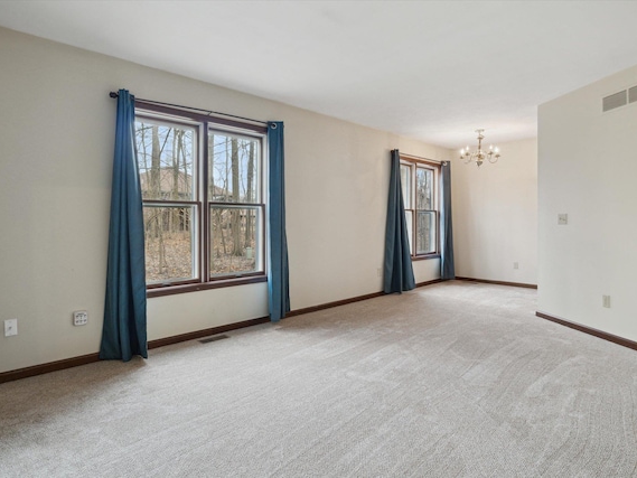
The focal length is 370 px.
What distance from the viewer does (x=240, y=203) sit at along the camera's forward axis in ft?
14.1

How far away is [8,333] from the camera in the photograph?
2.86m

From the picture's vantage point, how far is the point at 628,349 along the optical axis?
3.52m

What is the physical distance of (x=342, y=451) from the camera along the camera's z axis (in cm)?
195

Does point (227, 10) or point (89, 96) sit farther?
point (89, 96)

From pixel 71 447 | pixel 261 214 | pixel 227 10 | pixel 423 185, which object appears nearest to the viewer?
pixel 71 447

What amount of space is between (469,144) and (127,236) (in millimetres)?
6347

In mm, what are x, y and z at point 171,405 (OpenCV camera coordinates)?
(-976, 1111, 2451)

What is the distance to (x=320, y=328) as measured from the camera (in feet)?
13.9

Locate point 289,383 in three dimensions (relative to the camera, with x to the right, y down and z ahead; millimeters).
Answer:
(-220, 1097, 2793)

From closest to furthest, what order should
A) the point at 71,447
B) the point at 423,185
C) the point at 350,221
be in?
the point at 71,447, the point at 350,221, the point at 423,185

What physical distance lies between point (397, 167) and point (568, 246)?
9.24ft

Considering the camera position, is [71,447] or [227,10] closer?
[71,447]

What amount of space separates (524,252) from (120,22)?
22.7 feet

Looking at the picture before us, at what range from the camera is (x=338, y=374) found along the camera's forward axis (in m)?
2.95

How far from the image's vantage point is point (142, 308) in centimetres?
336

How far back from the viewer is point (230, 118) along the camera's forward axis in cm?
411

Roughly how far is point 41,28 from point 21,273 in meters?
1.91

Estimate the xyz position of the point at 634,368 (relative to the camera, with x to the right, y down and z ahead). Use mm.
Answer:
(2611, 1074, 3034)

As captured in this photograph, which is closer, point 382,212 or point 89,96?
point 89,96

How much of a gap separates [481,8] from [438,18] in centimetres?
30

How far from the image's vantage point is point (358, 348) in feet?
11.6

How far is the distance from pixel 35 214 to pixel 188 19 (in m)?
1.96
